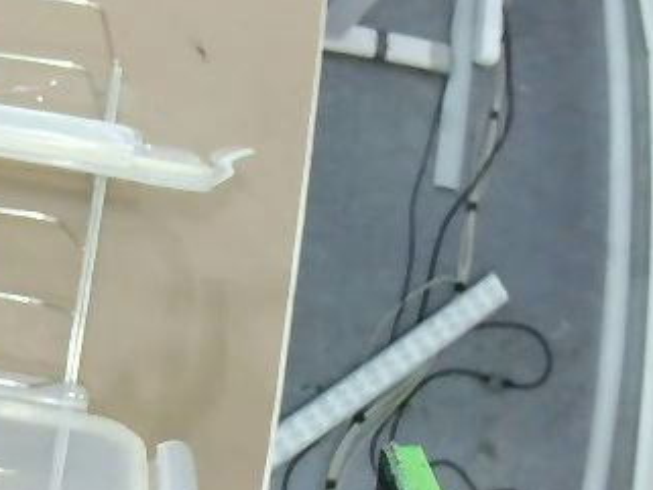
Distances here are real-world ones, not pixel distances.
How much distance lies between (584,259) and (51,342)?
1.295 metres

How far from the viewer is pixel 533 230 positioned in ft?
4.820

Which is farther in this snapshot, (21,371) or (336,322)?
(336,322)

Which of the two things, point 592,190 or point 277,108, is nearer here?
point 277,108

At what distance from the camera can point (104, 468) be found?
0.331m

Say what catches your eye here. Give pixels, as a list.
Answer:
- wire rack [27, 226]

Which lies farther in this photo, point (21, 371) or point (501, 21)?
point (501, 21)

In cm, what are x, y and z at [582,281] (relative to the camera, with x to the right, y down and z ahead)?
(53.6, 6.7, 147.9)

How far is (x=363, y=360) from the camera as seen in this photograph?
1.332m

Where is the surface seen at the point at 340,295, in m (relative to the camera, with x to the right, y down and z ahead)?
(0.027, 0.091, 1.341)

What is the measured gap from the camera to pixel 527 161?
1492mm

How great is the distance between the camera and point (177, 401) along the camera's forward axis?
41.2 cm

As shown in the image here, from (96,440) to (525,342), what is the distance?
1.181 meters

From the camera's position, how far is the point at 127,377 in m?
0.407

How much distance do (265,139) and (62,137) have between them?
0.181 m

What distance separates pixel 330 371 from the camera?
51.76 inches

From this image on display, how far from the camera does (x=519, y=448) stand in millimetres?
1385

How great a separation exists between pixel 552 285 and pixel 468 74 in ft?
1.504
